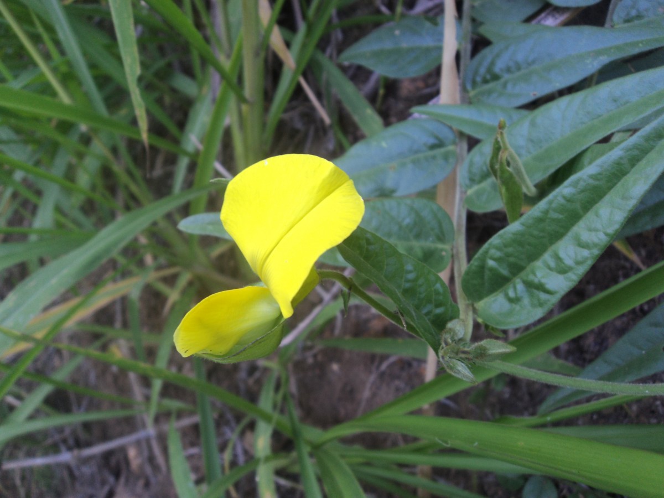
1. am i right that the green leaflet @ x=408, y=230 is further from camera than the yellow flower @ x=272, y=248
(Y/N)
Y
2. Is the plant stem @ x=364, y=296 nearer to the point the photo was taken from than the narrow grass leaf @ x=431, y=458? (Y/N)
Y
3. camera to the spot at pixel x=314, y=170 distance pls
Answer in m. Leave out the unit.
0.079
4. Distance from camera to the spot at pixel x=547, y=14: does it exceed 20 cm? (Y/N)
N
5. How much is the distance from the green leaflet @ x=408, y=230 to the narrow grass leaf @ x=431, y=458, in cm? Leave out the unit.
4.8
